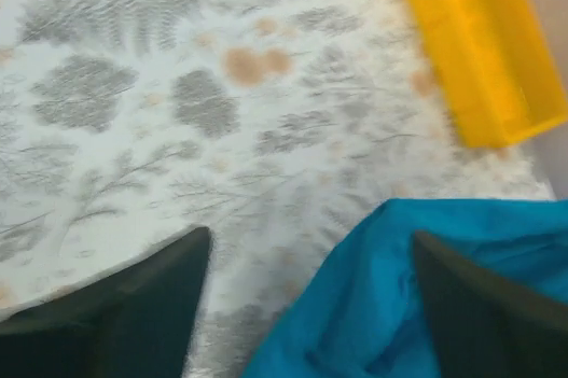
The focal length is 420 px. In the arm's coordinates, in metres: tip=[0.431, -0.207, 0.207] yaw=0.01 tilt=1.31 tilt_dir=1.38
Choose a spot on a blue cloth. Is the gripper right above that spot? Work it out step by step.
Blue cloth: pixel (345, 369)
Where the gripper would land: (143, 289)
Error right in the picture ≈ 0.123 m
Error up in the picture ≈ -0.051 m
Picture right, in the arm's axes = (cos(yaw), sin(yaw)) = (cos(0.01), sin(0.01)) = (1.000, 0.010)
Picture up, in the arm's axes = (-sin(yaw), cos(yaw)) = (-0.010, 1.000)
Move = error right * picture right + error up * picture up = 0.123 * (1.000, 0.010) + (-0.051) * (-0.010, 1.000) = (0.124, -0.050) m
Target = tip + move = (0.431, -0.207) + (0.124, -0.050) = (0.555, -0.257) m
Distance to move = sqrt(0.124^2 + (-0.050)^2) = 0.134 m
Lined up (within 0.02 m)? 0.134 >= 0.02, so no
